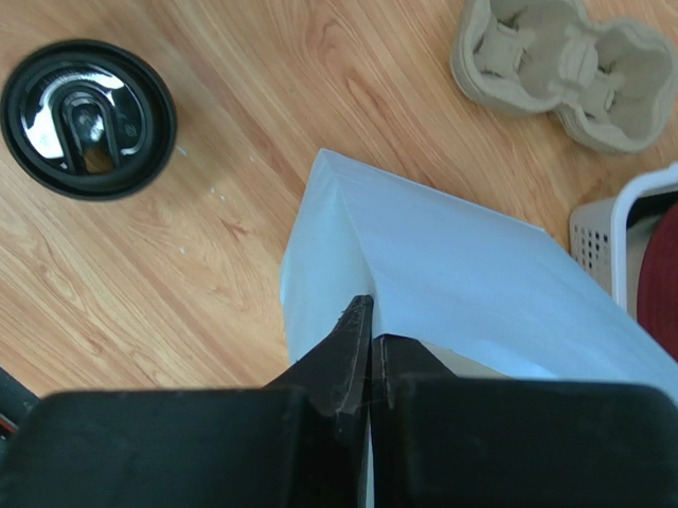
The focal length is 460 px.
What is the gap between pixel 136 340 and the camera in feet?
1.270

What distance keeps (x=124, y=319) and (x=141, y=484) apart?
0.388 metres

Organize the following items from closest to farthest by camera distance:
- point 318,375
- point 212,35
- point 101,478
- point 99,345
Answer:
point 101,478, point 318,375, point 212,35, point 99,345

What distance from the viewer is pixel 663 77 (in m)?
0.384

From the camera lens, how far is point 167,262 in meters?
0.382

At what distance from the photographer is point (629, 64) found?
0.395 m

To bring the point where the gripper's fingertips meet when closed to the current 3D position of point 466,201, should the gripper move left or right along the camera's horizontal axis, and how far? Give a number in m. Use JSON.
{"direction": "right", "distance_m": 0.112}

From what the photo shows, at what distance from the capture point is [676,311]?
0.345m

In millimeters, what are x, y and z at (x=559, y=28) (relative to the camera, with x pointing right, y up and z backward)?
(186, 190, -368)

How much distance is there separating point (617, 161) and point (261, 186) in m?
0.368

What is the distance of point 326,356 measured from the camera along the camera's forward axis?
9.2 cm

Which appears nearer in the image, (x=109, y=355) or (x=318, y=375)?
(x=318, y=375)

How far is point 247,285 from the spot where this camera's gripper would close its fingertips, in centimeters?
26.5

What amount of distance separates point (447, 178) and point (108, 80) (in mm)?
283

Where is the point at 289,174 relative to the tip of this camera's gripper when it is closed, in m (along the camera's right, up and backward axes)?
(-0.051, 0.084, -0.241)

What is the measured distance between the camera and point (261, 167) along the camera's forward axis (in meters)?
0.384

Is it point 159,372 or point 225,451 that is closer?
point 225,451

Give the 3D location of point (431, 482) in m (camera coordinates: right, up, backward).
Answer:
(0.006, -0.015, -0.030)

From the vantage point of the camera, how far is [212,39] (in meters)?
0.359

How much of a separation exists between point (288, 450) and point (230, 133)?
0.368m

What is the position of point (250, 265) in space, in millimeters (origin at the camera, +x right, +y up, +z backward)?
(-75, -10, -397)

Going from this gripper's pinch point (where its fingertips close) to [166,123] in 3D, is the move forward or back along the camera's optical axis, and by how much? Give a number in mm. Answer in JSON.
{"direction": "forward", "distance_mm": 124}

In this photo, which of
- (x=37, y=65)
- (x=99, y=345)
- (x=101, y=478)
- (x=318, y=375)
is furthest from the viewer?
(x=99, y=345)

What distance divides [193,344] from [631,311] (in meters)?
0.379

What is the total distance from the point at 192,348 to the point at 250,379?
5.8 cm

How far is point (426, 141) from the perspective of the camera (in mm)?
411

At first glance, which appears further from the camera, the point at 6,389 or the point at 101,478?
the point at 6,389
